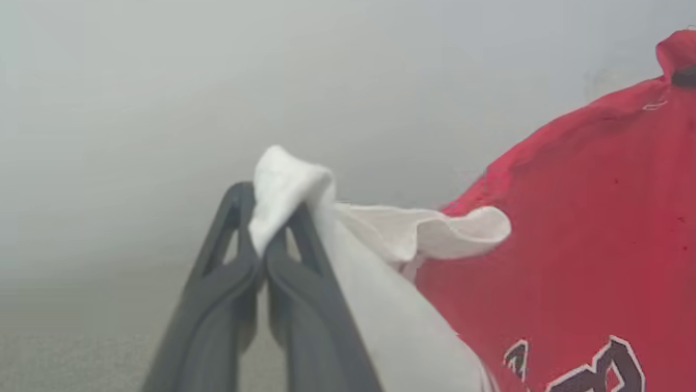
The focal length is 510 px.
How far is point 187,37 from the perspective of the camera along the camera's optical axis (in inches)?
22.98

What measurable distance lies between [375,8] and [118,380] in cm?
52.6

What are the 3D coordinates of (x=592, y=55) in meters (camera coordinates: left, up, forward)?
(-0.391, 0.228, 0.847)

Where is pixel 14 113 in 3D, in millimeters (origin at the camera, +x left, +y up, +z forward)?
(392, 97, 548)

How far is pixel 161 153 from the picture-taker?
64.0 centimetres

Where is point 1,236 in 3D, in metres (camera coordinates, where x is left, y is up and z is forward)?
(0.448, -0.054, 0.612)

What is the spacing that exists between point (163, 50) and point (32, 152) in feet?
0.674

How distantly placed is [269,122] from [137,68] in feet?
0.608

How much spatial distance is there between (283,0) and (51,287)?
0.418m

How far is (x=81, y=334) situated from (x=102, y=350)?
0.108 feet

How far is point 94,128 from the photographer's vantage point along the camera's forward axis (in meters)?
0.591

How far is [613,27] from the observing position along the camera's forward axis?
2.747ft

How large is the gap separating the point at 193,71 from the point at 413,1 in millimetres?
308

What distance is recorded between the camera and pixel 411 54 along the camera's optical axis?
716 millimetres

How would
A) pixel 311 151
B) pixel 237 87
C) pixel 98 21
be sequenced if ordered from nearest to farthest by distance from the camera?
pixel 98 21 < pixel 237 87 < pixel 311 151

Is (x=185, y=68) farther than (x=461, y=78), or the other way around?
(x=461, y=78)

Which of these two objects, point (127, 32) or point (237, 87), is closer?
point (127, 32)

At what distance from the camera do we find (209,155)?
667mm

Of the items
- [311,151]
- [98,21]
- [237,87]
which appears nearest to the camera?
[98,21]

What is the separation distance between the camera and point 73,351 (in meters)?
0.403

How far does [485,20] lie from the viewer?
73.7 centimetres

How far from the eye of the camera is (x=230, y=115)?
652 mm

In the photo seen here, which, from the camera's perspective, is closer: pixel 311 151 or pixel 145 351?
pixel 145 351
